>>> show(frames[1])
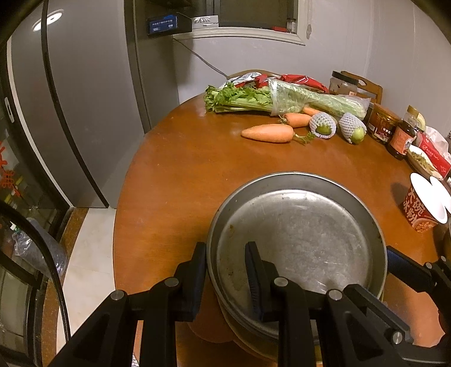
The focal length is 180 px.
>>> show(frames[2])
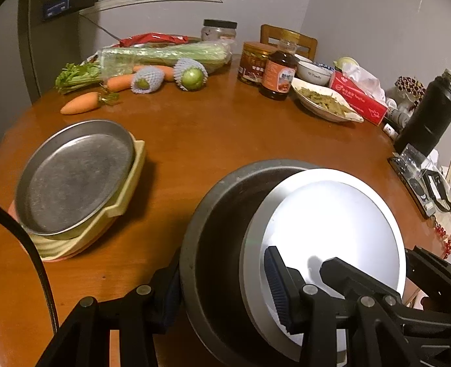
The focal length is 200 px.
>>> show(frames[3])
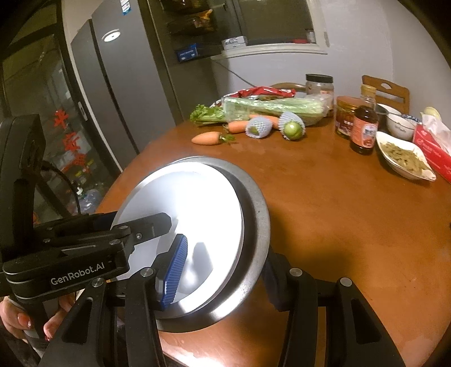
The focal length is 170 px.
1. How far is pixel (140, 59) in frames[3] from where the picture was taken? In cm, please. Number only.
67.2
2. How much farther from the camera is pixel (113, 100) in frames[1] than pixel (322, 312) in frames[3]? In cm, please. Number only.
48.3
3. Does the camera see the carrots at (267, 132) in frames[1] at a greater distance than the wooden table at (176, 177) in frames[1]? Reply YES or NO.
YES
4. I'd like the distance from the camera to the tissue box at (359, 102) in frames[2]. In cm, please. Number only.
43.0
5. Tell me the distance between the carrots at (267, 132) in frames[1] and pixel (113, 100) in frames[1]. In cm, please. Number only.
68.8
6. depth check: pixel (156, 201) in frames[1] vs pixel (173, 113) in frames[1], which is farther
pixel (173, 113) in frames[1]
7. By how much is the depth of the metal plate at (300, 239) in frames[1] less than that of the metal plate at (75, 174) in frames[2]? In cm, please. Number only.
2.8
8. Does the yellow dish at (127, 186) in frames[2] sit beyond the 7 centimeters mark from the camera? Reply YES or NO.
YES
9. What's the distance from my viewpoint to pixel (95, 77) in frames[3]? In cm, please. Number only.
82.7
